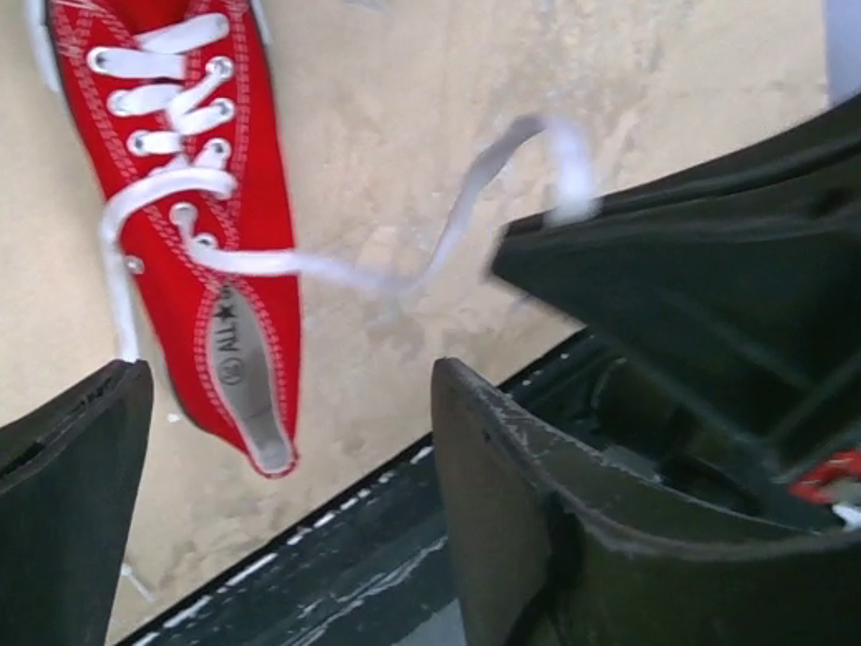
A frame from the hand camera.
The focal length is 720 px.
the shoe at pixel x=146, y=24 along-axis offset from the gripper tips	0.159 metres
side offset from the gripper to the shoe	left 0.058 metres
